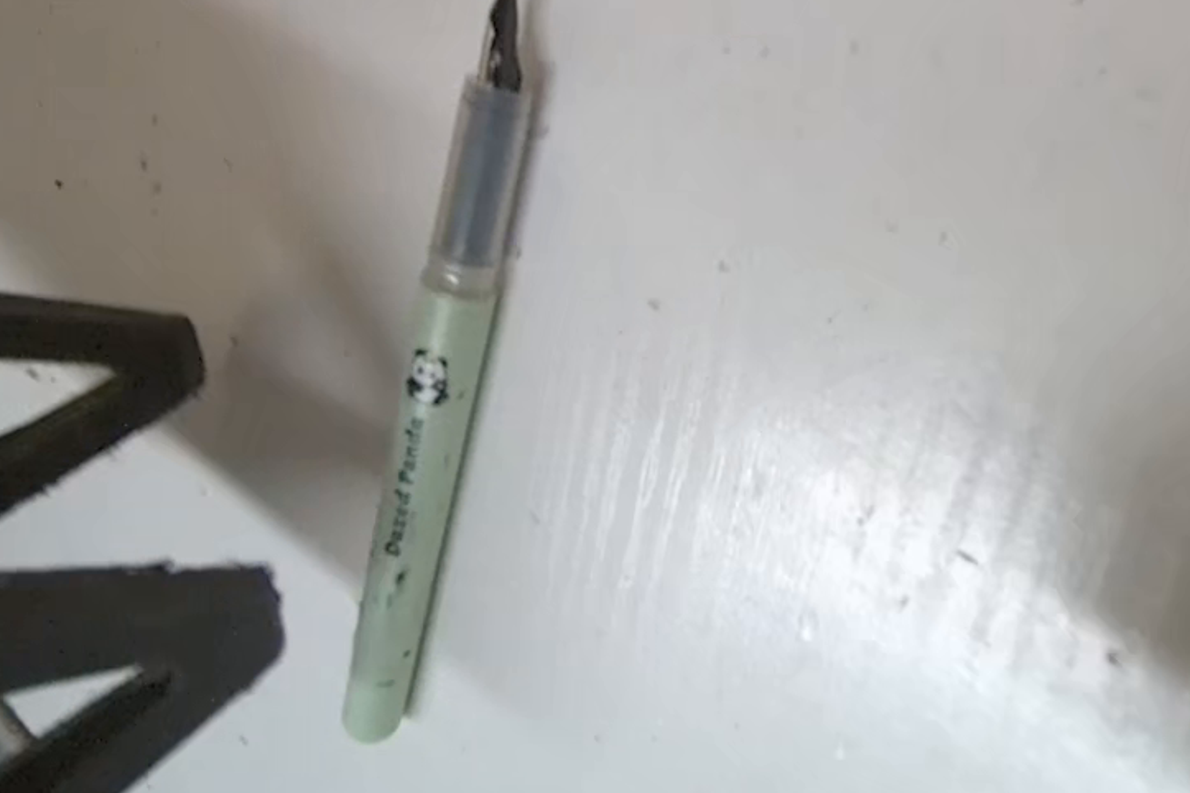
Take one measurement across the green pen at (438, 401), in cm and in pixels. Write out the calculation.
Actual span: about 12.4 cm
Edges: (372, 741), (516, 0)
Span in the image = sqrt((516 - 372)^2 + (741 - 0)^2) = 755 px
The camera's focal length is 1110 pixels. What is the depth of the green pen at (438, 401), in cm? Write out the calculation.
Distance = focal length * actual span / span in the image = 1110 * 12.4 / 755 = 18.2 cm
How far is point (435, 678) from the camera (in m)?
0.19
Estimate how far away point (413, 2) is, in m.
0.18
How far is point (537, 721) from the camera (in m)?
0.18
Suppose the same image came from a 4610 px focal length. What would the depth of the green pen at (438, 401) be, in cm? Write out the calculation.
Distance = focal length * actual span / span in the image = 4610 * 12.4 / 755 = 75.7 cm
